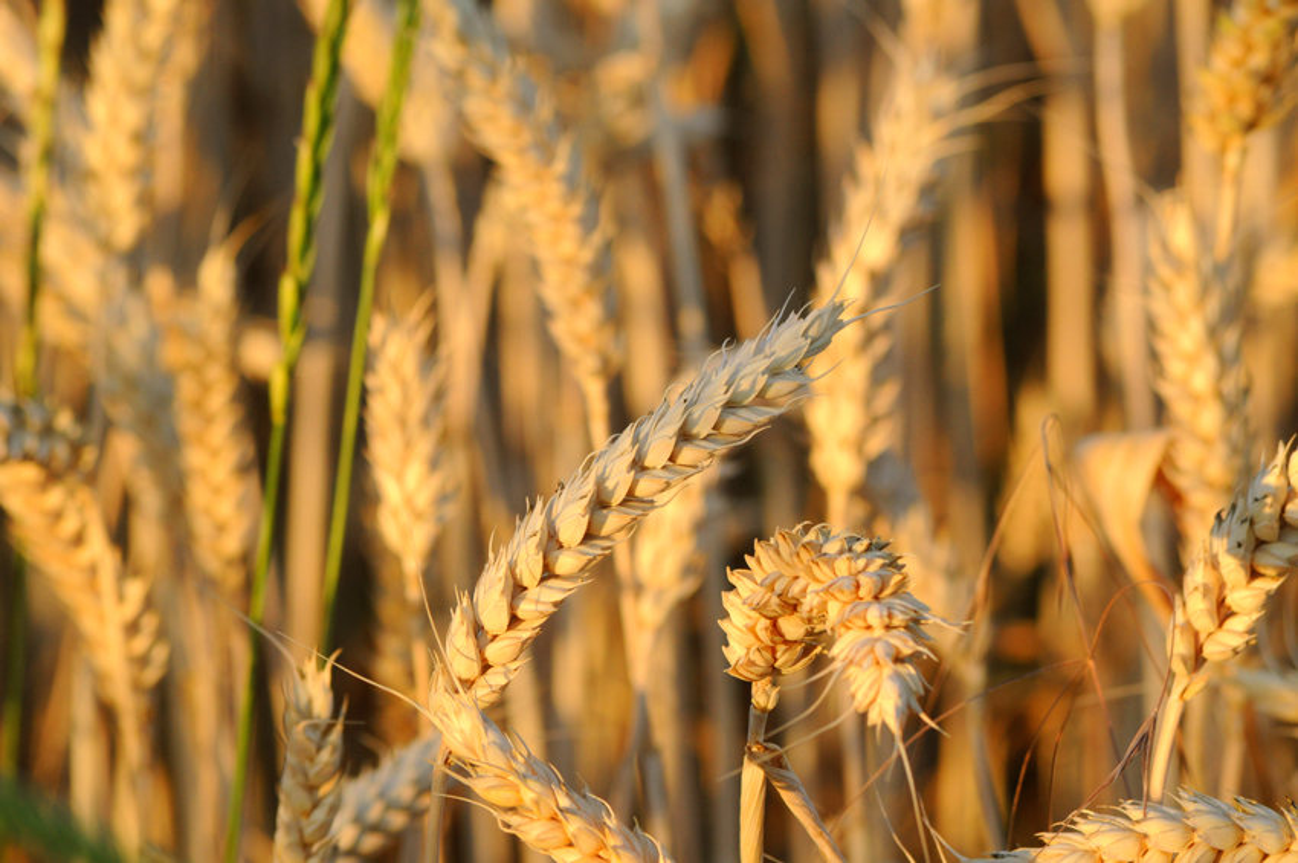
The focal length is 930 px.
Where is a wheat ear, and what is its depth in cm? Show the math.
Pixel: (622, 501)
Edges: (370, 817), (842, 304)
Apparent span = sqrt((842 - 370)^2 + (817 - 304)^2) = 697 px
Physical span ≈ 10.0 cm
Distance = focal length * physical span / apparent span = 930 * 10.0 / 697 = 13.3 cm
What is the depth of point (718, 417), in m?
0.13
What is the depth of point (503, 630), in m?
0.13
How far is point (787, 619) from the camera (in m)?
0.13
